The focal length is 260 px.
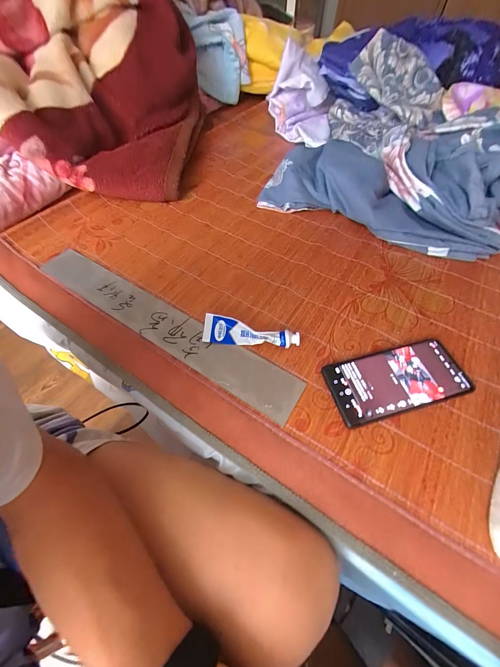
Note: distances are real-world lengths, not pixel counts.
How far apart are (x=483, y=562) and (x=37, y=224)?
739 mm

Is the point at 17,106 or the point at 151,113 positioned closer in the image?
the point at 17,106

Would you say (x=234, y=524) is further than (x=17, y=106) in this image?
No

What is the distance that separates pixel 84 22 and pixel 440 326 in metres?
0.93

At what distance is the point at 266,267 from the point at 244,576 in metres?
0.37

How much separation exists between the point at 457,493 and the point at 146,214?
61.5cm

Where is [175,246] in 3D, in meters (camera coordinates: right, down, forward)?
(-0.131, -0.154, 0.452)

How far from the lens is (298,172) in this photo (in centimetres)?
51.2

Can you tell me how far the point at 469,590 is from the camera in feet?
0.69

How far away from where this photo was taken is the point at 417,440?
276 millimetres

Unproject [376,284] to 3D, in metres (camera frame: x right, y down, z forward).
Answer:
(0.199, -0.077, 0.400)

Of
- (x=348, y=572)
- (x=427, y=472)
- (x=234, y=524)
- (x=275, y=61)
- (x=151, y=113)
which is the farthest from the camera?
(x=275, y=61)

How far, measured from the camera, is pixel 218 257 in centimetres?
43.6

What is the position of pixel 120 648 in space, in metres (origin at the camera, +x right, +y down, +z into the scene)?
(-0.079, 0.191, 0.155)

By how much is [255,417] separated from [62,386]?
33.72 inches

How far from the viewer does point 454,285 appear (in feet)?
1.33

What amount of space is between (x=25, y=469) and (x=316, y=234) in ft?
1.62

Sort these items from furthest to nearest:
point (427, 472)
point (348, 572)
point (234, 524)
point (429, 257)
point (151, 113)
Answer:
point (151, 113) > point (429, 257) > point (348, 572) > point (427, 472) > point (234, 524)

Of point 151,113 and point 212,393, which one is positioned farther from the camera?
point 151,113

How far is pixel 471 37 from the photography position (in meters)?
0.66

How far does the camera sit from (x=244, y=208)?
51.6cm

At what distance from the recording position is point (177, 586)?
7.46 inches

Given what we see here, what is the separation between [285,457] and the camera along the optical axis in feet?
0.88
